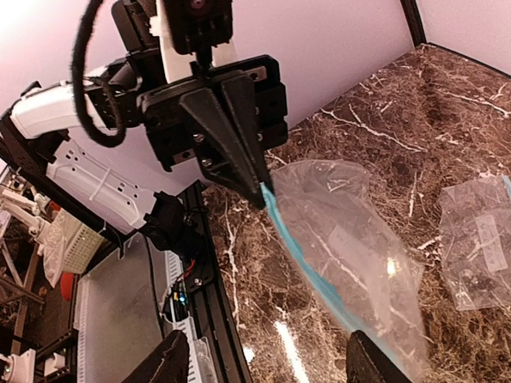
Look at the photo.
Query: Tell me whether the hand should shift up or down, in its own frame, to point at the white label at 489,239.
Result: It's down in the gripper's frame.
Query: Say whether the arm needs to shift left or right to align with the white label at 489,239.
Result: Right!
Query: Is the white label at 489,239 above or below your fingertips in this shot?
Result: The white label at 489,239 appears above the fingertips in the shot.
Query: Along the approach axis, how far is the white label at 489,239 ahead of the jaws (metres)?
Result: 0.198 metres along the approach axis.
